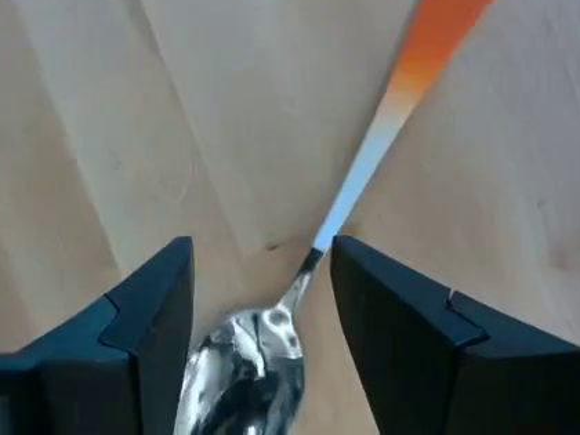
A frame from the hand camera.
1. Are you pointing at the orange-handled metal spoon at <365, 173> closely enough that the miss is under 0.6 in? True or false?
false
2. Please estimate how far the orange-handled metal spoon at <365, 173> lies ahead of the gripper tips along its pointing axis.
Something like 4.2 cm.
